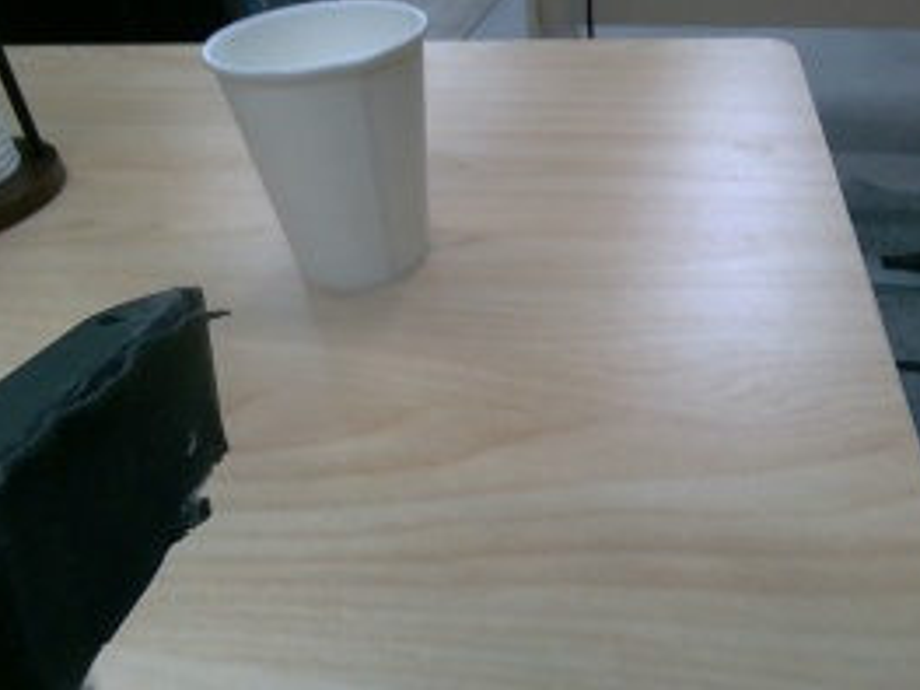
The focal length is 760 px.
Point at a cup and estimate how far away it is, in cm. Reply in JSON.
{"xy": [330, 138], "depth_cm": 24.7}
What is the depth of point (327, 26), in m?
0.290
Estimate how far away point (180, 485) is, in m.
0.080
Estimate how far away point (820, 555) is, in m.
0.186
